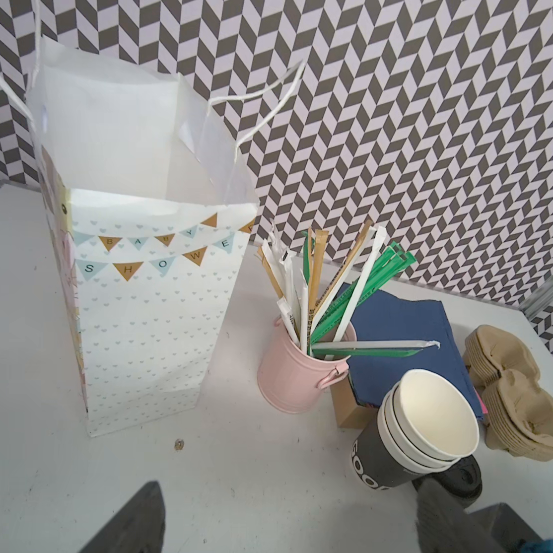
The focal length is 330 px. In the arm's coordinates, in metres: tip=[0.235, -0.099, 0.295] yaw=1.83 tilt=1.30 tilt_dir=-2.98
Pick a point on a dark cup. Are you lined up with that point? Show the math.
Dark cup: at (381, 472)
Going straight down, the gripper lands: below the picture
Gap right in the picture ≈ 0.199 m
Gap up in the picture ≈ 0.113 m
Picture right, in the arm's axes = (cos(yaw), sin(yaw)) = (cos(1.83), sin(1.83)) = (-0.256, 0.967)
Picture up, in the arm's axes = (-sin(yaw), cos(yaw)) = (-0.967, -0.256)
Move = gap right × picture right + gap up × picture up = 0.199 × (-0.256, 0.967) + 0.113 × (-0.967, -0.256) = (-0.160, 0.164) m
Goal = tip + move = (0.235, -0.099) + (-0.160, 0.164) = (0.075, 0.065) m
Length of the move = √((-0.160)² + 0.164²) = 0.229 m
Lined up (within 0.02 m)? 0.229 ≥ 0.02, so no
